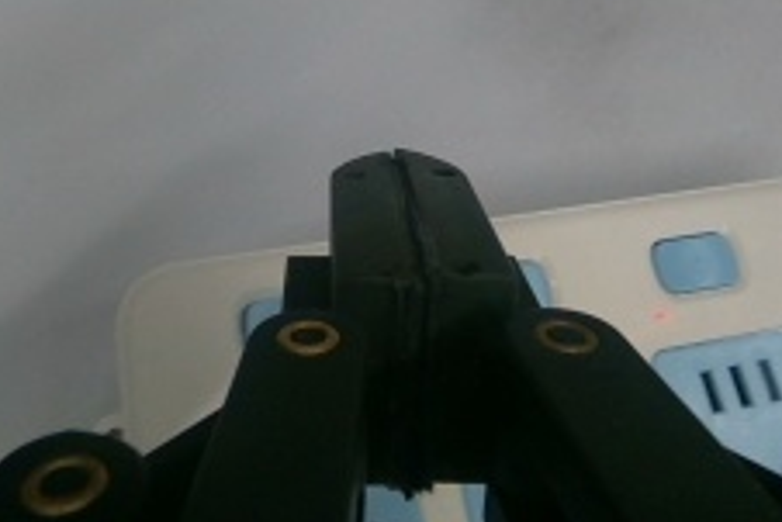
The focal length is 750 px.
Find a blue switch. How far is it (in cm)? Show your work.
Location: (693, 261)
Edges: (692, 237), (698, 292)
Size in the image = √((698 - 692)² + (292 - 237)²) = 55 px
True size ≈ 1.1 cm
Depth = focal length · true size / size in the image = 750 · 1.1 / 55 = 15.0 cm
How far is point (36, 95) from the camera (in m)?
0.182
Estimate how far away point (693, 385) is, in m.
0.143
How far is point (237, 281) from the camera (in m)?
0.141
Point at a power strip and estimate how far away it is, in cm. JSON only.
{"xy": [762, 323], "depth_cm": 15.0}
